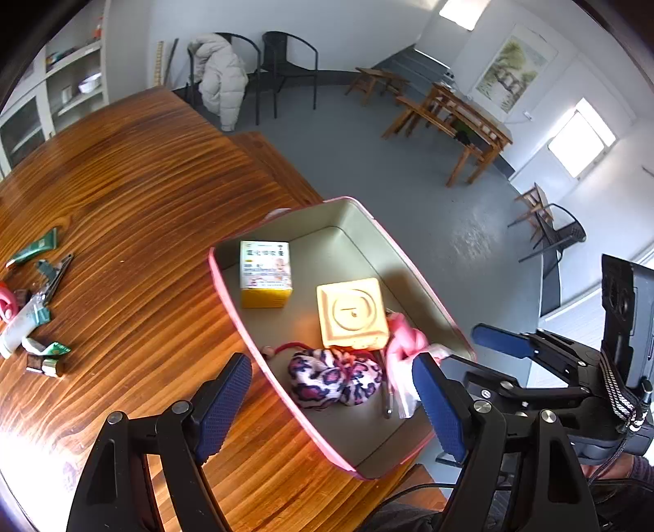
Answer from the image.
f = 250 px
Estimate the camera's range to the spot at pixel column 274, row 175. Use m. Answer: approx. 0.767 m
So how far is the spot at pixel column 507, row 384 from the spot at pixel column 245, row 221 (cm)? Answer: approx. 30.4 cm
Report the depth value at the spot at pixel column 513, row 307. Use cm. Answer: approx. 161.0 cm
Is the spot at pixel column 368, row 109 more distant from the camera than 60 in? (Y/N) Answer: Y
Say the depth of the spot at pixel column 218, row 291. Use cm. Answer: approx. 23.9 cm
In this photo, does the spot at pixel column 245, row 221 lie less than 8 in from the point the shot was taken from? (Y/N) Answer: N
